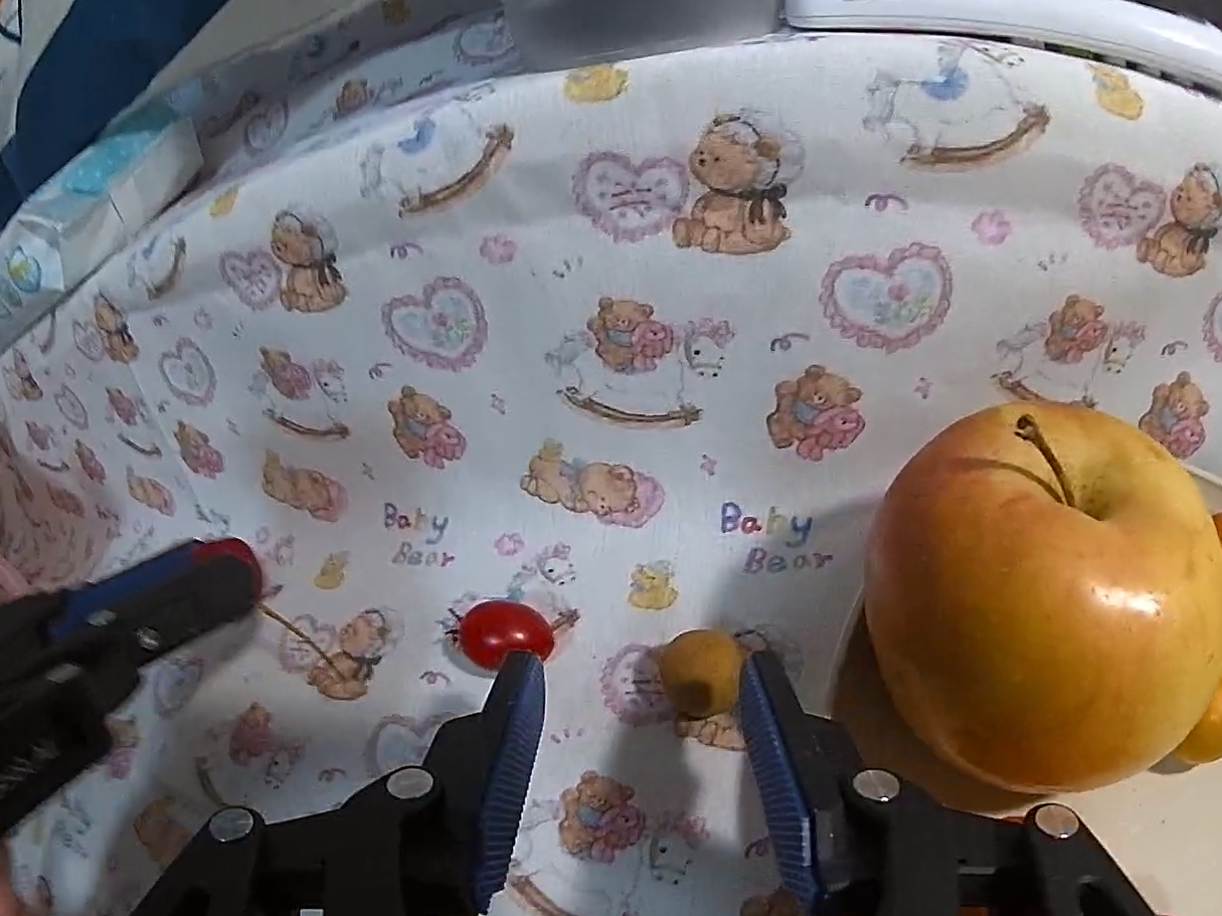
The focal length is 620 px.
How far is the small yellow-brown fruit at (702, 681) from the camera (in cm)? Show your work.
True size ≈ 2.4 cm
Endpoints: (702, 629), (702, 719)
Size in the image = 719 - 629 = 90 px
Distance = focal length × true size / size in the image = 620 × 2.4 / 90 = 16.5 cm
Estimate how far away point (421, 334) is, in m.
0.180
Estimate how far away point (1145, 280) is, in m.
0.123
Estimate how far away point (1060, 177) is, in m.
0.112
